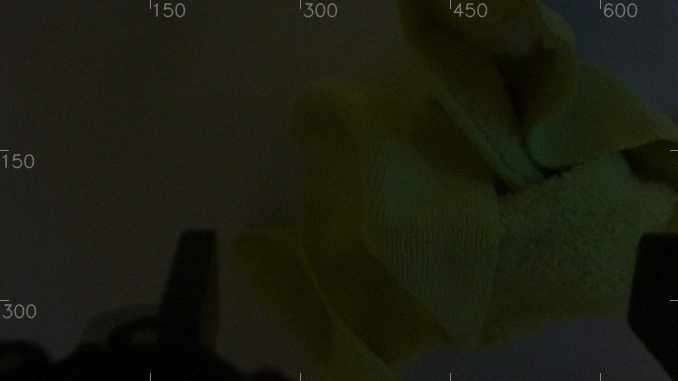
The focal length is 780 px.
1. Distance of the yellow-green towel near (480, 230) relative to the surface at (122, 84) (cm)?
19.1
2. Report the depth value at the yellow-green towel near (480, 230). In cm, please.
27.3
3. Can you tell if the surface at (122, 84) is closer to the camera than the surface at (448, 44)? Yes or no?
No.
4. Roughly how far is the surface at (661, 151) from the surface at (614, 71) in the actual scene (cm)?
6.3
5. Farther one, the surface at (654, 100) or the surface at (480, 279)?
surface at (654, 100)
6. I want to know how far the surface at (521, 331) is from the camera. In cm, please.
32.1
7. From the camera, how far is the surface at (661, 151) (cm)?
30.1
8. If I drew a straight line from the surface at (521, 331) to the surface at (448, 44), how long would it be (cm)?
12.6
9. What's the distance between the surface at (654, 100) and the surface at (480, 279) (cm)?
13.4
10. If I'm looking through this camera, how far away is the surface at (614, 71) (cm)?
35.2
